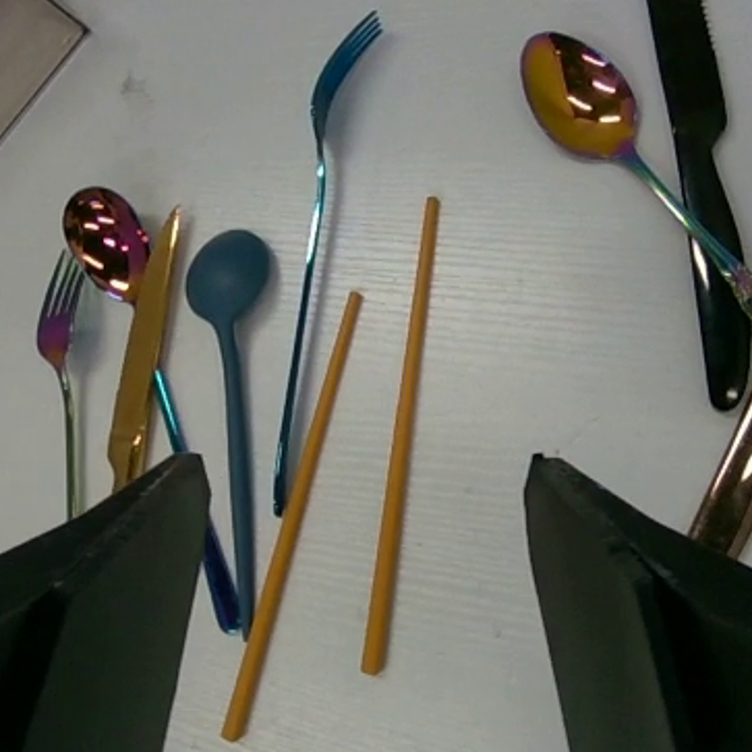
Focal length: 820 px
Prompt: If the image is read out row by row starting from the top, is the blue fork at (365, 32) reached before the iridescent fork at (67, 278)?
(a) no (b) yes
Response: b

Prompt: If you flipped this picture across its horizontal axis, on which side of the iridescent fork at (67, 278) would the blue fork at (365, 32) be: left or right?
(a) left (b) right
Response: b

Prompt: If the iridescent fork at (67, 278) is nudged a bit to the left in the camera view, does the horizontal gap between it and the blue fork at (365, 32) shrink?
(a) yes (b) no
Response: b

